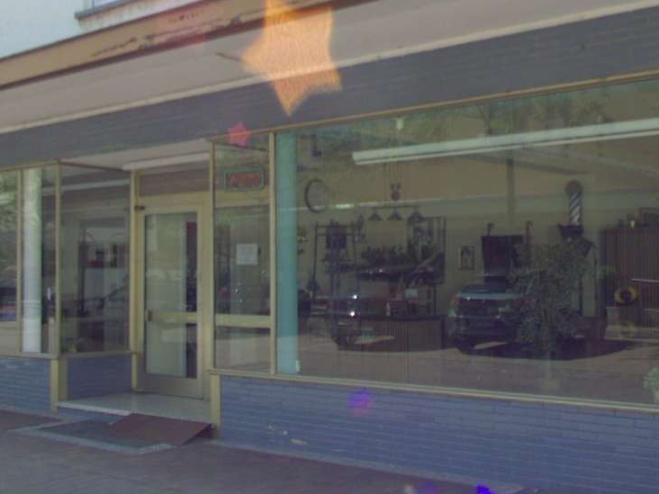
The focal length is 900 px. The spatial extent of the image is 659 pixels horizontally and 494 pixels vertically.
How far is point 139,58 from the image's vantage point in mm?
6928

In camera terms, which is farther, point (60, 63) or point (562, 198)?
point (562, 198)

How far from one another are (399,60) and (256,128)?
1503 millimetres

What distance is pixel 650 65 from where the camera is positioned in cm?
579

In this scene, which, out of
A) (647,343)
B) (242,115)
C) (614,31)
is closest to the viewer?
(614,31)

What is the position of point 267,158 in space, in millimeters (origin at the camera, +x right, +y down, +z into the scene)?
(-637, -886, 9262)

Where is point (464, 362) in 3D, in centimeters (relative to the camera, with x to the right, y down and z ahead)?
(182, 150, 1214)

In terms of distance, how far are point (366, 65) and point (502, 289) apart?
4.04 meters

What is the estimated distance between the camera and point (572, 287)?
9.95 metres

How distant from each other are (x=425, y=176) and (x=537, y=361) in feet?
9.85

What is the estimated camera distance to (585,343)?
10048mm

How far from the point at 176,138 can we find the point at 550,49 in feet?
12.2

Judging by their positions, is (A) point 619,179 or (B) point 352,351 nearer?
(B) point 352,351

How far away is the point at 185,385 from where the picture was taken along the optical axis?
9.81m

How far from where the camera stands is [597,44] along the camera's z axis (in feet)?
19.8

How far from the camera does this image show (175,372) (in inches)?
418

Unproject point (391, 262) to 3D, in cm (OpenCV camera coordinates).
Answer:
(86, 21, 1277)

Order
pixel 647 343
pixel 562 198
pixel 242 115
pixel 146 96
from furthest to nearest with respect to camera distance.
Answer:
pixel 562 198, pixel 647 343, pixel 146 96, pixel 242 115

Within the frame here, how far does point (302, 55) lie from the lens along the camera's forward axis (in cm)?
714

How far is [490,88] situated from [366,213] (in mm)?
6911

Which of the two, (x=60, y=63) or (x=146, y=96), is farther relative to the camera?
(x=146, y=96)

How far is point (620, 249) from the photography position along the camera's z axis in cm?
1121

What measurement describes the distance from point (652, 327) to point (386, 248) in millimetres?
3844
